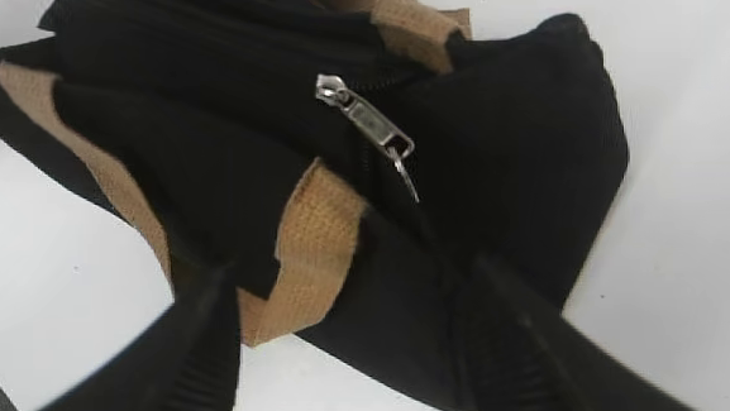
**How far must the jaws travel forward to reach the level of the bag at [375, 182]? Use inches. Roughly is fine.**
3 inches

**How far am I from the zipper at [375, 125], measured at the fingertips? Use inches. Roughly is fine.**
3 inches

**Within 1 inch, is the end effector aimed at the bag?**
yep

